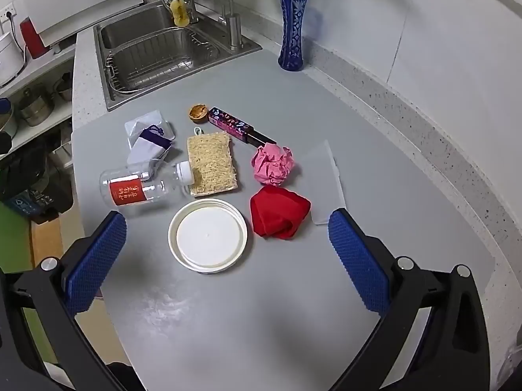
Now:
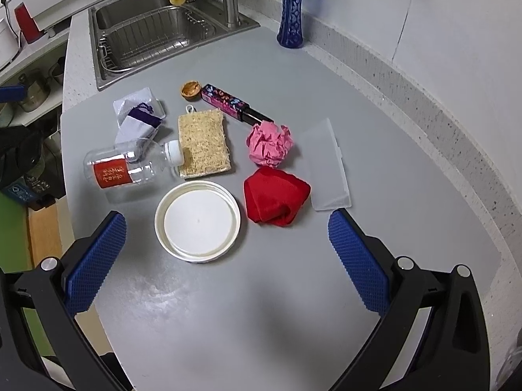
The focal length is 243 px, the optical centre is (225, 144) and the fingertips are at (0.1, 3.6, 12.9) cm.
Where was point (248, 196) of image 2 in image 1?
[254, 212]
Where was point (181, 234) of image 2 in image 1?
[192, 247]
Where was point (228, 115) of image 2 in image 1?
[233, 137]
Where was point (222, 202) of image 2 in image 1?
[230, 218]
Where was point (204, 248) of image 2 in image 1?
[214, 260]
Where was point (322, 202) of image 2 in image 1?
[321, 217]
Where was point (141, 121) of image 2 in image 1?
[152, 143]
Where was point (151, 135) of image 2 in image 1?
[162, 155]
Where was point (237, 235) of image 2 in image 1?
[244, 248]
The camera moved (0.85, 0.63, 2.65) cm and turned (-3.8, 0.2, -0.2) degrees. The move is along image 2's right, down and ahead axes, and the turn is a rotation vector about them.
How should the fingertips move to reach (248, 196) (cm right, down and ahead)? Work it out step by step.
Match in image 1: (254, 212)
Lens distortion: small
With the camera's turn undone = (254, 212) rotated by (3.8, -0.2, 0.2) degrees = (252, 195)
Disparity in x = 252 − 248 = 4 px, too small to triangulate
Depth by eye ≈ 25.3 cm
Right of the camera = (x − centre x) × depth ÷ focal length = (248 − 225) × 25.3 ÷ 243 = 2.4 cm
Down from the camera = (y − centre y) × depth ÷ focal length = (196 − 144) × 25.3 ÷ 243 = 5.4 cm
Offset = (right, down, depth) − fingertips = (2.4, 5.4, 25.3) − (0.1, 3.6, 12.9) = (2.3, 1.8, 12.4) cm
Between the fingers? no
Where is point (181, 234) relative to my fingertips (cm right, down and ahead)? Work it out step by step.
Match in image 1: (192, 247)
Lens distortion: small
With the camera's turn undone = (192, 247) rotated by (3.8, -0.2, 0.2) degrees = (192, 228)
Disparity in x = 192 − 181 = 11 px
Pixels from centre = 192 − 225 = -33 px
Depth = (focal length × move right − pixels from centre × move ahead) ÷ disparity = (243 × 0.85 − (-33) × 2.65) ÷ 11 = (206.55 − (-87.45)) ÷ 11 = 294 ÷ 11 = 26.7 cm
Right of the camera ≈ -5.1 cm
Down from the camera ≈ 10.5 cm
Offset = (right, down, depth) − fingertips = (-5.1, 10.5, 26.7) − (0.1, 3.6, 12.9) = (-5.2, 6.9, 13.8) cm
Between the fingers? no
